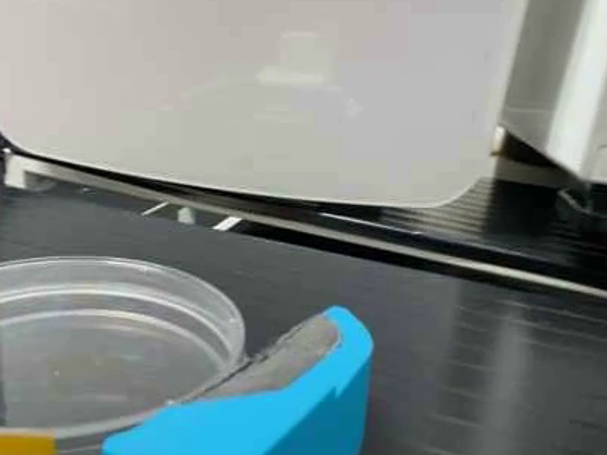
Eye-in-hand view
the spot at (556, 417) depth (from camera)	0.187 metres
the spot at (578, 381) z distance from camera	0.206 metres
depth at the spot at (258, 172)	0.353 metres
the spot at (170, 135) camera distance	0.353 metres
